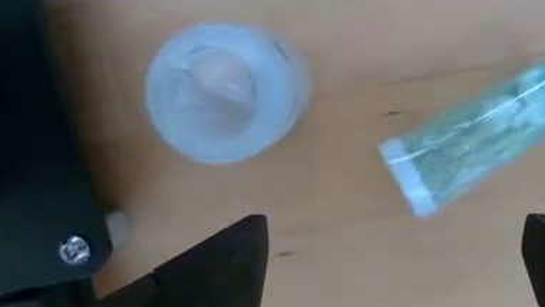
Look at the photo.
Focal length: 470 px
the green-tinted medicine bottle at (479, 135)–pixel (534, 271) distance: 2.3in.
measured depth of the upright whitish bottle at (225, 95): 4.2in.
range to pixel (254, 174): 6.8in.
